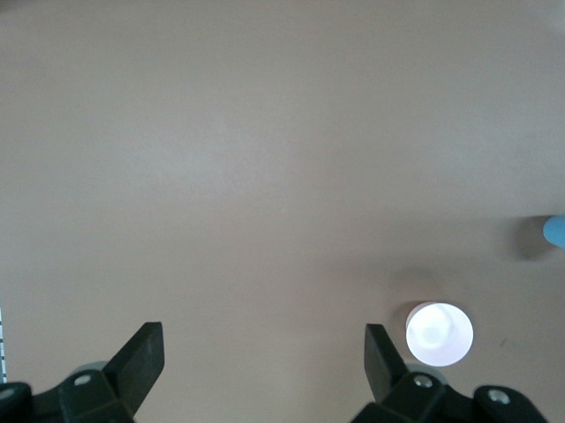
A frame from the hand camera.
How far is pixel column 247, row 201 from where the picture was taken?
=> About 66.8 cm
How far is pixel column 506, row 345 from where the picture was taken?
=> About 66.0 cm
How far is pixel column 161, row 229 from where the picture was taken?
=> About 68.6 cm
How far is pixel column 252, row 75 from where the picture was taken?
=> About 64.4 cm
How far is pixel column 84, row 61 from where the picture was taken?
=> About 66.4 cm
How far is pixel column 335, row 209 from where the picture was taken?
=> About 65.8 cm
